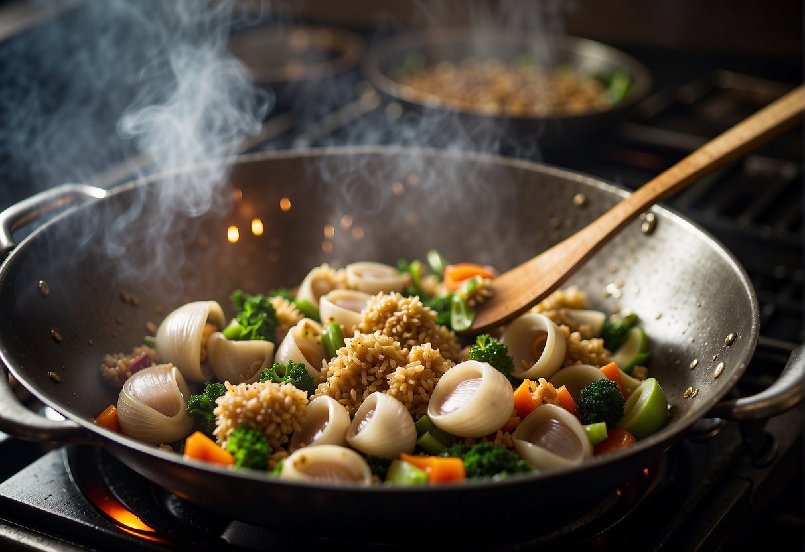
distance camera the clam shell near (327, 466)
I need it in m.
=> I'd say 0.501 metres.
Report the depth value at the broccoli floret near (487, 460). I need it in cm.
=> 49.8 centimetres from the camera.
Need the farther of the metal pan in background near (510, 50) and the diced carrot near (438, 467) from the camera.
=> That would be the metal pan in background.
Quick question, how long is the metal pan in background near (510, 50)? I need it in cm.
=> 26.8 centimetres end to end.
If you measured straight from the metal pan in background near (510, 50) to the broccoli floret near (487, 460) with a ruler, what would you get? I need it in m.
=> Looks like 0.686 metres.
